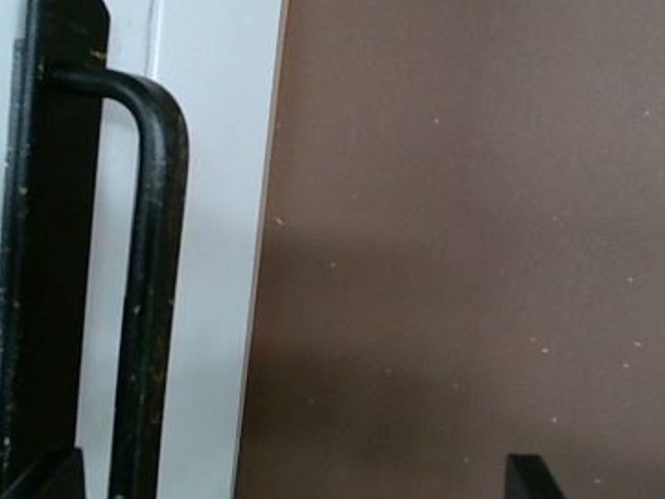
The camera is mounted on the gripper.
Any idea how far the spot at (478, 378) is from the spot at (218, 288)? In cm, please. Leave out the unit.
11.7

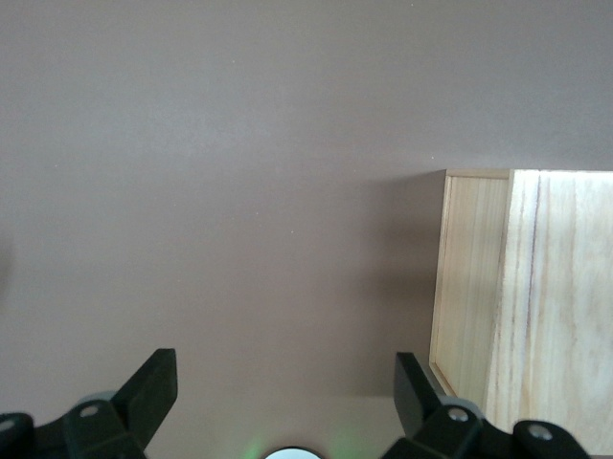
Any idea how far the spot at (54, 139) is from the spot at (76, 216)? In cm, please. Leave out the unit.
13.2

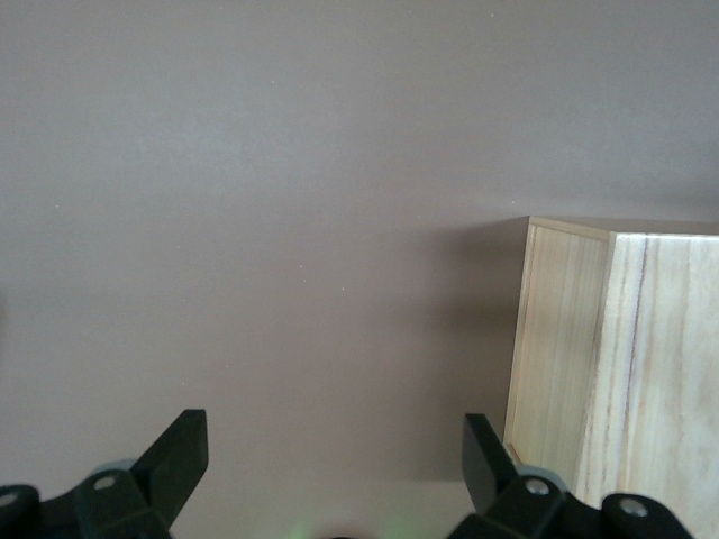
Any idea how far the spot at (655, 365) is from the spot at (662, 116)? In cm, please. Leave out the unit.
35.4

